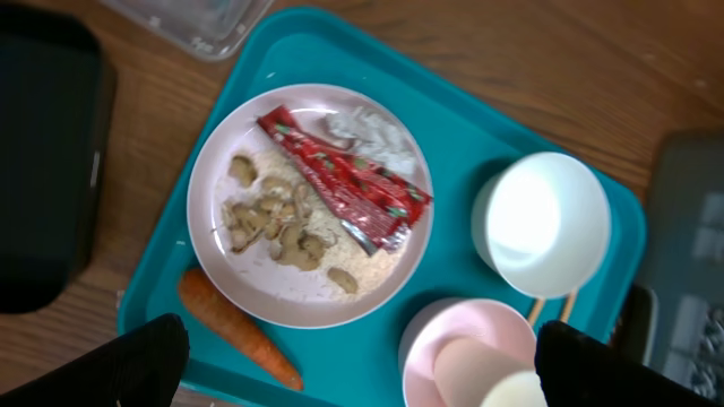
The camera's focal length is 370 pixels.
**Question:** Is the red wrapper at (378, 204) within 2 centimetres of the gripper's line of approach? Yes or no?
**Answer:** No.

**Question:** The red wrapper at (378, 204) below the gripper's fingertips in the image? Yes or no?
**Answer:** No.

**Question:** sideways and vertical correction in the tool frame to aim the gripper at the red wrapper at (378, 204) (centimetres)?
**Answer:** right by 1.0 and down by 4.2

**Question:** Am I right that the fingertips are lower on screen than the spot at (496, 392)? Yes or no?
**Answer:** No.

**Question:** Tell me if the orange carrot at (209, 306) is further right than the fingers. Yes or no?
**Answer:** No.

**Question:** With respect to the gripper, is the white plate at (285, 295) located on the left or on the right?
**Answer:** left

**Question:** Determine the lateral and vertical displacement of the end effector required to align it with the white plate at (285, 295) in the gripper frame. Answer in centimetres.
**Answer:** left by 6.2 and down by 12.1

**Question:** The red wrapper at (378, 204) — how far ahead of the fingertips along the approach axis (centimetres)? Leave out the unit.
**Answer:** 16.3

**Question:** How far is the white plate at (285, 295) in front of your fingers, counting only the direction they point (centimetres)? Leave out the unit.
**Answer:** 15.9

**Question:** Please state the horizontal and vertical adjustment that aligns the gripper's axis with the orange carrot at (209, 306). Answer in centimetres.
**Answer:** left by 10.7 and down by 10.4

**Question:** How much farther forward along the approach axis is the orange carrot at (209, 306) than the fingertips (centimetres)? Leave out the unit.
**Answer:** 12.7

